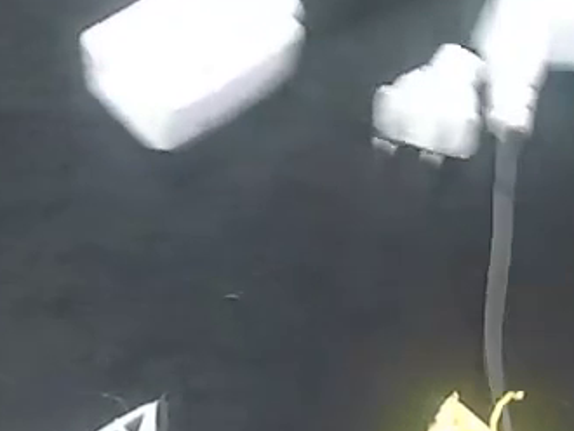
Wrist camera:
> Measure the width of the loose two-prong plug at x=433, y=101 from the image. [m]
Maybe 0.030 meters.
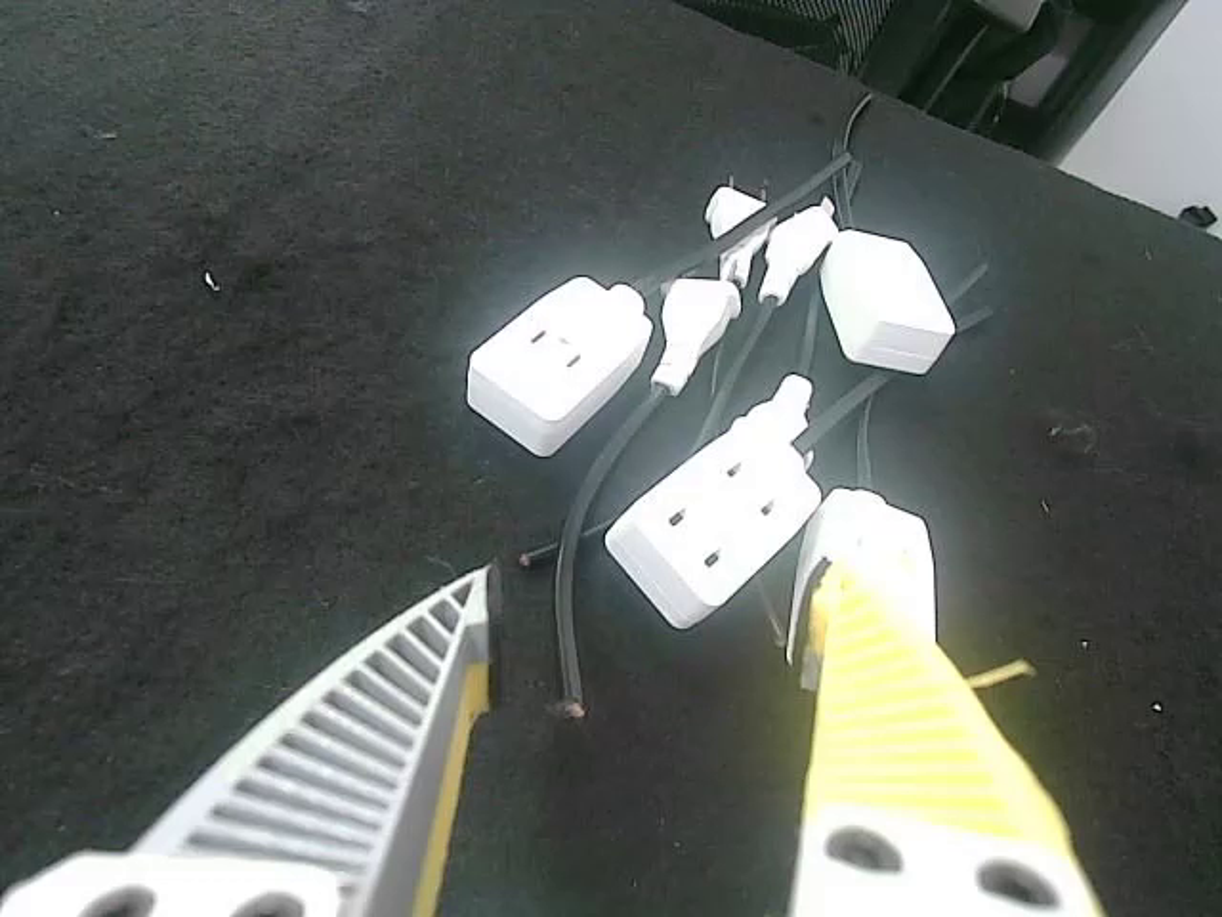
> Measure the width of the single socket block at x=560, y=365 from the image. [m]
Maybe 0.033 meters.
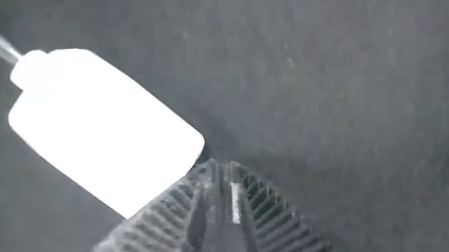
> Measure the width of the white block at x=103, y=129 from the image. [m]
Maybe 0.037 meters.
